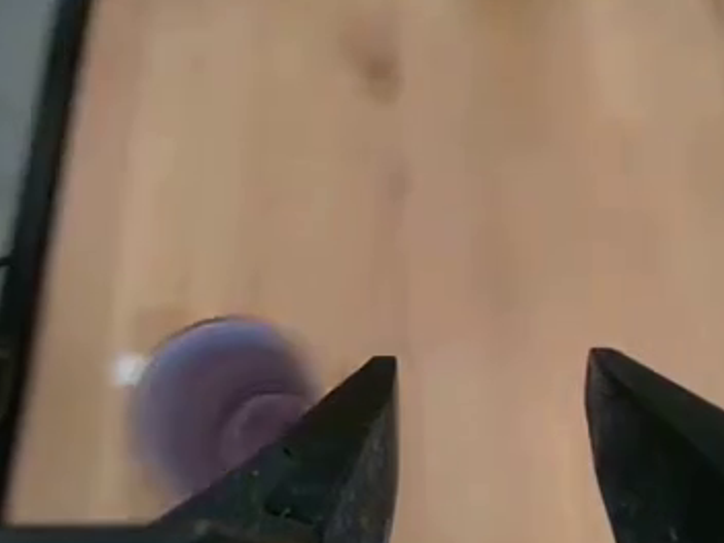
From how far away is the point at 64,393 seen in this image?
0.42 meters

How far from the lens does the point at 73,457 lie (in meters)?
0.40

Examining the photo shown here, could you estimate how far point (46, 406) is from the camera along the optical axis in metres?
0.42

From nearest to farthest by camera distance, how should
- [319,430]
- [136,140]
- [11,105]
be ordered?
[319,430] → [136,140] → [11,105]

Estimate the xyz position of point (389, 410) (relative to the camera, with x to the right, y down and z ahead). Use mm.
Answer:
(4, 18, 88)

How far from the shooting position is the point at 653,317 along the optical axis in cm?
39.7

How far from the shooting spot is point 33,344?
43.4 centimetres

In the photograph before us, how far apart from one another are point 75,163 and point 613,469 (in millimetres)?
469

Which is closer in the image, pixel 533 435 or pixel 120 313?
pixel 533 435

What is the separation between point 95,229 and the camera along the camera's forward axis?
1.514ft

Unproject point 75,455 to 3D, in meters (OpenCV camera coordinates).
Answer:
(-0.166, 0.107, 0.404)

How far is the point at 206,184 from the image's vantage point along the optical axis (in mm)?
466

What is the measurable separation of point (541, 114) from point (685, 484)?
0.42 meters

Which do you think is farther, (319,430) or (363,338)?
(363,338)

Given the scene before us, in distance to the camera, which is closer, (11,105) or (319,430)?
(319,430)

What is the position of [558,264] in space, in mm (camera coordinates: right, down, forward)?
(125, -5, 417)

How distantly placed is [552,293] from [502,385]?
0.221ft

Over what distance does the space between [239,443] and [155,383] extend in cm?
7.1

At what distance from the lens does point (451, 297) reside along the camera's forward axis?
0.42 m

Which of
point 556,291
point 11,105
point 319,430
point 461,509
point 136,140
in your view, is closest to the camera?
point 319,430

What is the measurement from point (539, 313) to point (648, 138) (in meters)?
0.15

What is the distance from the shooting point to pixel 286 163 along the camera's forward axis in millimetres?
465

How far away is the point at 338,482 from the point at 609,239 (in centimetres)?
39.1
